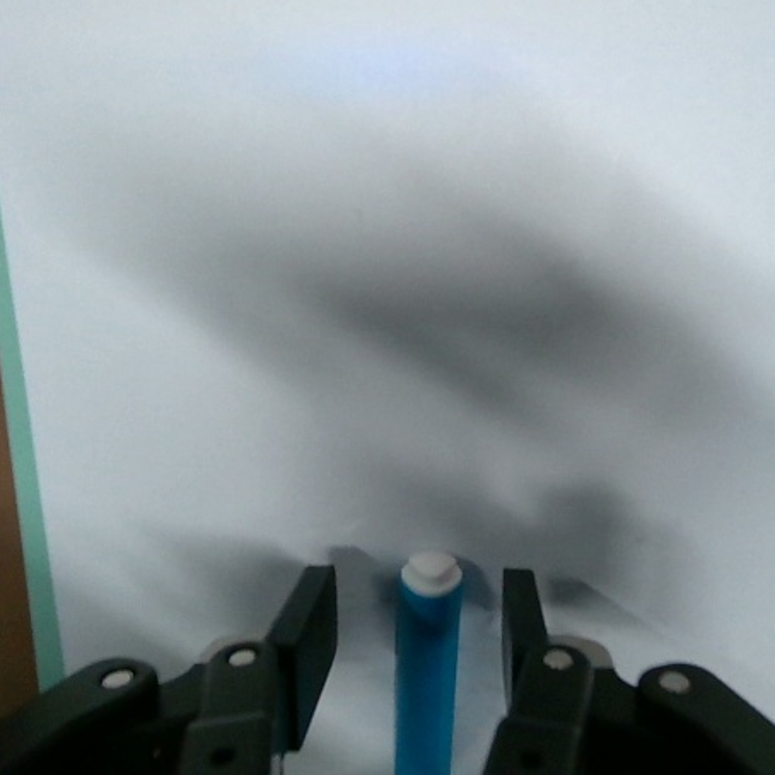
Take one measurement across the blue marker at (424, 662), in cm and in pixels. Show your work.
Real size ≈ 1.6 cm
Edge pixels: (397, 662), (458, 663)
Apparent size = √((458 − 397)² + (663 − 662)²) = 61 px
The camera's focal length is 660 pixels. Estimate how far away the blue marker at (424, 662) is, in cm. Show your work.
Distance from the camera = focal length × real size ÷ apparent size = 660 × 1.6 ÷ 61 = 17.3 cm
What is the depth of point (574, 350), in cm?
15.6
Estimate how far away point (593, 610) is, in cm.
17.2
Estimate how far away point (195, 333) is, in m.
0.161
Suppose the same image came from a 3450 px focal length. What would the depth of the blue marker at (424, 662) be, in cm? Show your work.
Distance from the camera = focal length × real size ÷ apparent size = 3450 × 1.6 ÷ 61 = 90.5 cm
